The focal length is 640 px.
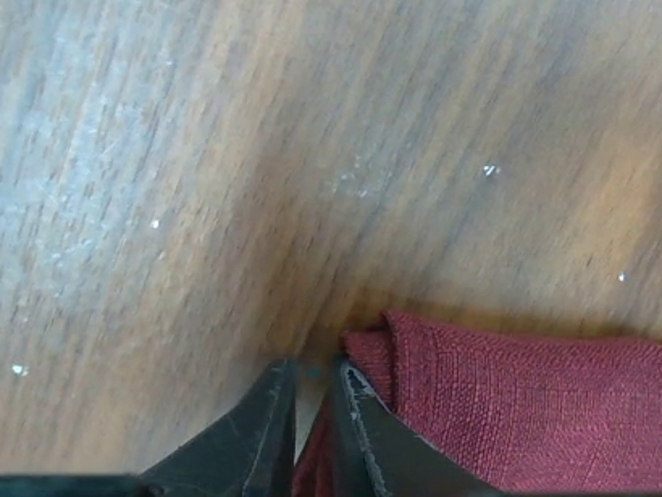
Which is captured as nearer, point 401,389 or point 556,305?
point 401,389

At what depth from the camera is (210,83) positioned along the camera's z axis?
140 mm

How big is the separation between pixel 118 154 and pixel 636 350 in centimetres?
13.2

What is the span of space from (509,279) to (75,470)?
0.120m

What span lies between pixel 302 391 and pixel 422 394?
32mm

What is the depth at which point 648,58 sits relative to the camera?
15.2 centimetres

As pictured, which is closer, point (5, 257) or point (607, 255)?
point (5, 257)

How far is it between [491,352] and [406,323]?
2.2cm

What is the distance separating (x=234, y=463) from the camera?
83 mm

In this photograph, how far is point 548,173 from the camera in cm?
15.5

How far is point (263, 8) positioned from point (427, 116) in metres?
0.043

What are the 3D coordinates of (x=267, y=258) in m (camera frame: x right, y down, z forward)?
(-0.015, 0.003, 0.150)

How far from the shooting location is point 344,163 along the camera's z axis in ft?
0.485

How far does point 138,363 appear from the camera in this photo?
152 mm

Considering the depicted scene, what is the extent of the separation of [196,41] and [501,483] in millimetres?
123

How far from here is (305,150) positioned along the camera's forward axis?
0.146m

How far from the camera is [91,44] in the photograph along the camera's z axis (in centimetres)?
13.4

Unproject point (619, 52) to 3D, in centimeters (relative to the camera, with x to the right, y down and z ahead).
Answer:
(6.7, -4.5, 15.1)

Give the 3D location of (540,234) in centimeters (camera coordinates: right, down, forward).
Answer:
(5.2, -0.3, 15.9)

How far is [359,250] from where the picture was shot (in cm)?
15.3
